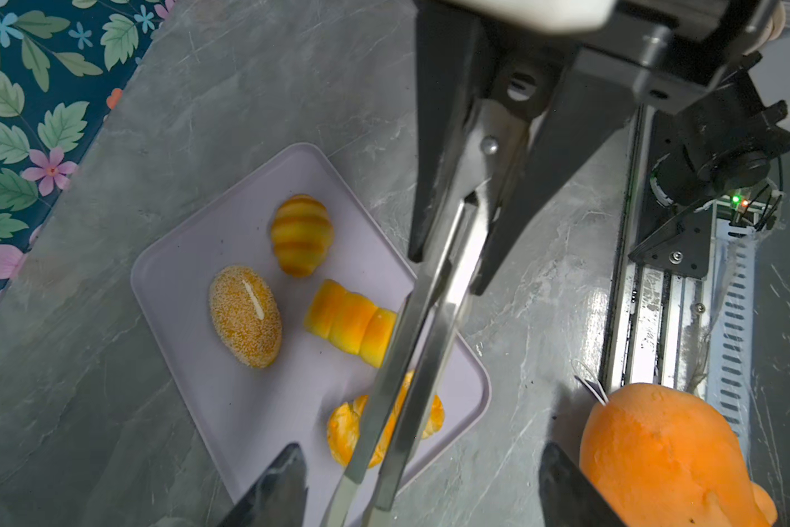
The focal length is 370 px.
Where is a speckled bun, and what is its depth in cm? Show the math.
Location: (243, 307)
Edge pixels: (229, 266), (262, 368)
Size in pixels = √((262 − 229)² + (368 − 266)²) = 107 px
Physical size ≈ 10.8 cm
Distance from the camera = focal length × physical size / size in pixels = 370 × 10.8 / 107 = 37.3 cm
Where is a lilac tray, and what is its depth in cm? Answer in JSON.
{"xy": [254, 409], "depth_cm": 39.6}
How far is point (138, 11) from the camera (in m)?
0.563
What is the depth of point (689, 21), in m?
0.091
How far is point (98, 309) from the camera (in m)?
0.447
